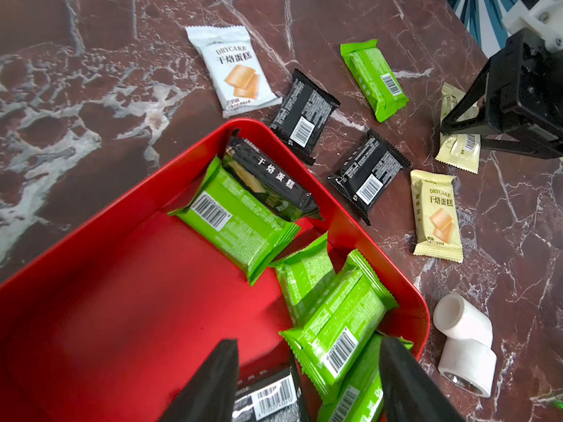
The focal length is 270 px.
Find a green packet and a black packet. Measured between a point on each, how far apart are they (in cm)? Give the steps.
Green packet: at (224, 214), depth ≈ 19.3 cm
Black packet: at (307, 107), depth ≈ 25.2 cm
Difference in the image plane ≈ 10.7 cm
Depth difference = 25.2 − 19.3 = 5.9 cm
Distance = √(difference in the image plane² + depth difference²) = √(10.7² + 5.9²) = 12.2 cm
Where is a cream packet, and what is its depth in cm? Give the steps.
Position in the image: (224, 46)
Opposite edges: (210, 75), (255, 55)
Span in pixels = √((255 − 210)² + (75 − 55)²) = 49 px
Real span ≈ 4.5 cm
Depth = focal length × real span ÷ span in pixels = 270 × 4.5 ÷ 49 = 24.8 cm
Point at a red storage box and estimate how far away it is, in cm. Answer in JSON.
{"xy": [73, 353], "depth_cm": 15.6}
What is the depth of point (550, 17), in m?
0.239
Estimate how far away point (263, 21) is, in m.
0.280
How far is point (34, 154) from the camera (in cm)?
17.9
